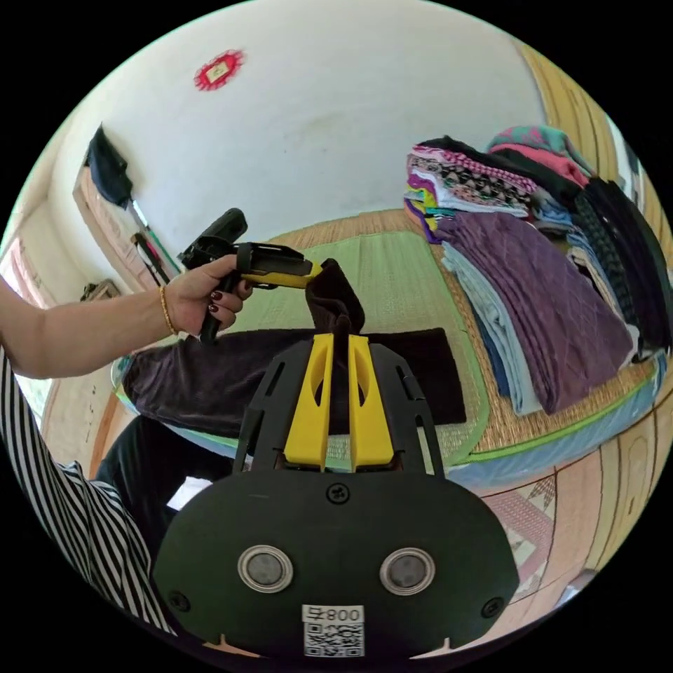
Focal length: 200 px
Let me know the depth of pixel (470, 204).
[A] 145.8 cm [B] 84.2 cm [C] 252.5 cm [D] 48.6 cm
[D] 48.6 cm
Work out which of pixel (415, 235) and pixel (442, 371) is closer to the camera.
[A] pixel (442, 371) [B] pixel (415, 235)
[A] pixel (442, 371)
Is pixel (289, 217) less than 300 cm from the camera?
[A] No [B] Yes
[B] Yes
Looking at this photo, what's the depth of pixel (186, 240)?
[A] 118.3 cm [B] 245.7 cm [C] 57.0 cm [D] 510.3 cm
[A] 118.3 cm
